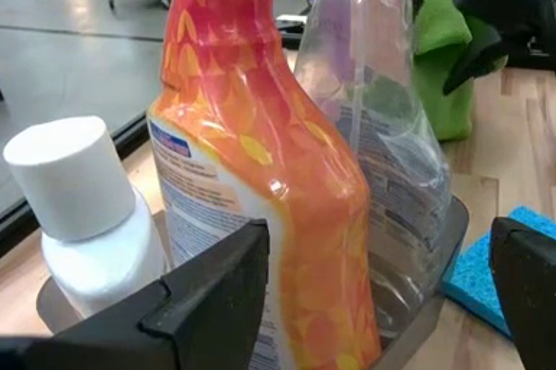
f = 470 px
In an unaltered print of this photo, which half, left or right, should you tell a friend to check for the white bottle at (106,257)? Left.
If a second camera were placed far out along the first camera's view direction, facing back at it, which object would it see as more distant, the white bottle at (106,257) or the pink-trigger spray bottle at (353,71)? The white bottle.
A point further along the ray from the white bottle at (106,257) past the pink-trigger spray bottle at (353,71) lies on which side of the pink-trigger spray bottle at (353,71), right or left? Right.
